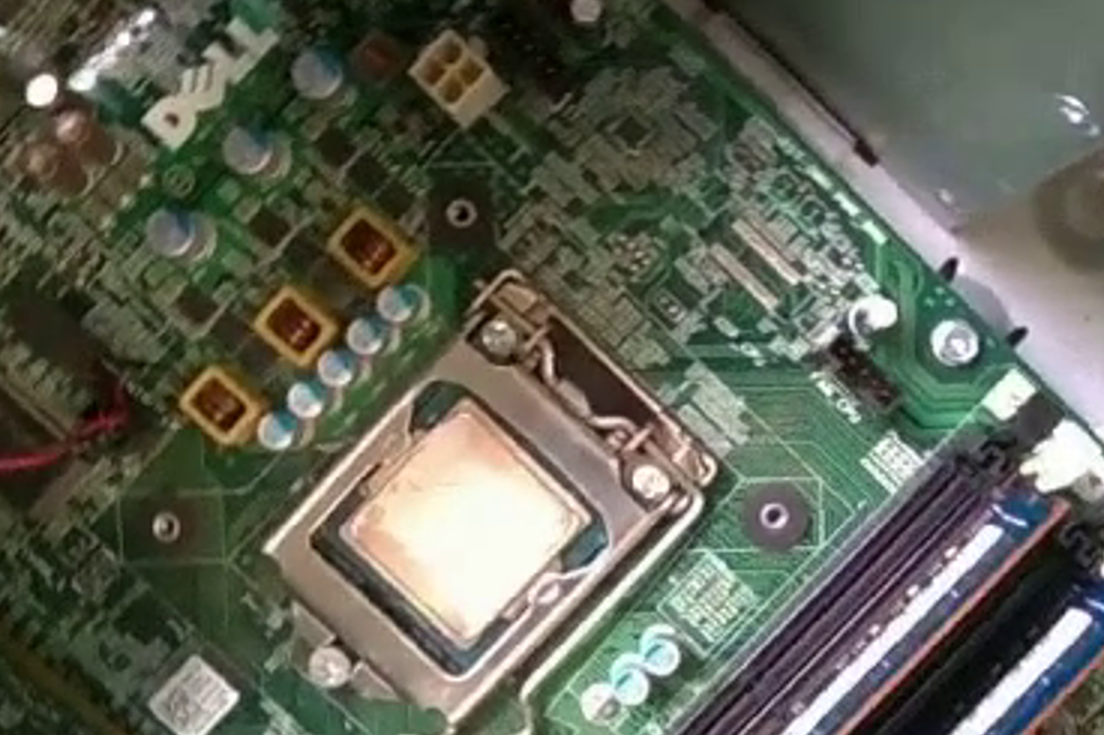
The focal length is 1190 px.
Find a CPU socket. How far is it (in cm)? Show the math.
Position in the image: (532, 478)
Edge pixels: (358, 661), (620, 372)
Size in the image = √((620 − 358)² + (661 − 372)²) = 390 px
True size ≈ 6.7 cm
Distance from the camera = focal length × true size ÷ size in the image = 1190 × 6.7 ÷ 390 = 20.4 cm
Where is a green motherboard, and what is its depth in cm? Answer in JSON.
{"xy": [391, 358], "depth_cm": 20.2}
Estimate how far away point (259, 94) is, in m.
0.201
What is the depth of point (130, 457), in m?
0.205
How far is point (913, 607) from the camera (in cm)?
19.0
